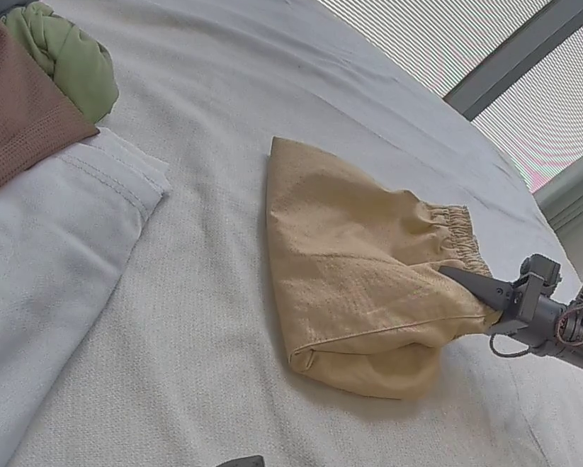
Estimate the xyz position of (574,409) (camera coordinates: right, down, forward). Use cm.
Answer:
(42.8, 28.1, 41.8)

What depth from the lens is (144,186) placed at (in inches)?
10.65

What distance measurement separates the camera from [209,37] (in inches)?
19.28

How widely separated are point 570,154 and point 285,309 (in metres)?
1.91

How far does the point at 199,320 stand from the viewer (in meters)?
0.26

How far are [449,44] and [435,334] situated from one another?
1370mm

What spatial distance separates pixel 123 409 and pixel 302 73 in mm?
538

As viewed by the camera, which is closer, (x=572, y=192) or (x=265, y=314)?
(x=265, y=314)

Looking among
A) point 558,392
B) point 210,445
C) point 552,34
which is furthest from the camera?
point 552,34

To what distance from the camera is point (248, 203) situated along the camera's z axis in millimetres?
347

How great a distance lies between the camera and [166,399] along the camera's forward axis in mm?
211

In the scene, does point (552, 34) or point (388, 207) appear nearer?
point (388, 207)

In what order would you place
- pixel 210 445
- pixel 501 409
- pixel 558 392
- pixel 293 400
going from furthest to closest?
pixel 558 392 > pixel 501 409 > pixel 293 400 > pixel 210 445

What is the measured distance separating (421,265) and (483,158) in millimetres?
921

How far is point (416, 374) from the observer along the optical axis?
0.29 meters

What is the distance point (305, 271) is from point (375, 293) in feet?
0.19

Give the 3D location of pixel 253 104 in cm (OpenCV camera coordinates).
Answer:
(-5.1, -15.3, 45.2)

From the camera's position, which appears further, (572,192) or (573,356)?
(572,192)

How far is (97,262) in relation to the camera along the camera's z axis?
0.23 metres

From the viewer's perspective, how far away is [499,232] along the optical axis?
712 millimetres

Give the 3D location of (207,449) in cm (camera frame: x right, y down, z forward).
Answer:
(-5.6, 12.2, 20.1)

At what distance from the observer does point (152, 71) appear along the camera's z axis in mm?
383

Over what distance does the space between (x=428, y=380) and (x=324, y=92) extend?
476 mm
